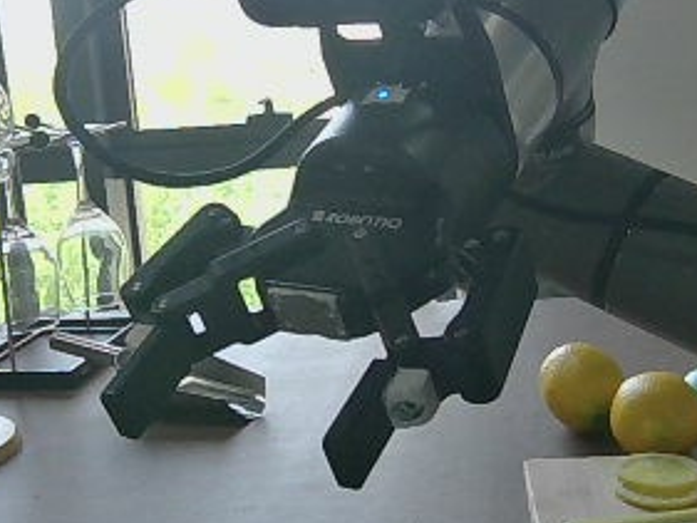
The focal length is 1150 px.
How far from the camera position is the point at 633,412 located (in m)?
0.838

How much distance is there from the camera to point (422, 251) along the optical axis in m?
0.441

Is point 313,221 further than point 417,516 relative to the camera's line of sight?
No

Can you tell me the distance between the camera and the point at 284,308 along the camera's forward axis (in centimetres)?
45.9

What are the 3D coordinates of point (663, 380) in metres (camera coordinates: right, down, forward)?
(0.232, 0.088, 0.856)

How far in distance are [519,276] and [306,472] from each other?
479 mm

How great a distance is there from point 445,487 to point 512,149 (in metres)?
0.414

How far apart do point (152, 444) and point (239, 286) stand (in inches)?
20.27

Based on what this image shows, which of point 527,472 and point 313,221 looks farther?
point 527,472

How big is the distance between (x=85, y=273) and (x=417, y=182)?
0.989m

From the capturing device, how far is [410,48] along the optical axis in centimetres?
46.6

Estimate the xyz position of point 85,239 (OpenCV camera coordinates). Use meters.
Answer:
(-0.309, -0.026, 1.350)

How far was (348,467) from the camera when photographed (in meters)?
0.435

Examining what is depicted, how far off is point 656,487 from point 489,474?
140 mm

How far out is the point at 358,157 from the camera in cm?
45.0

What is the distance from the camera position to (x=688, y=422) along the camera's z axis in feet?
2.738

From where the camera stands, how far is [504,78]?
483 millimetres

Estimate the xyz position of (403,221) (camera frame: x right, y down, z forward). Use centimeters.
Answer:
(2.1, -1.5, 44.4)

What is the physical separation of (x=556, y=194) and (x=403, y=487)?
0.342m

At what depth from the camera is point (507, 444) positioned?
0.909 metres
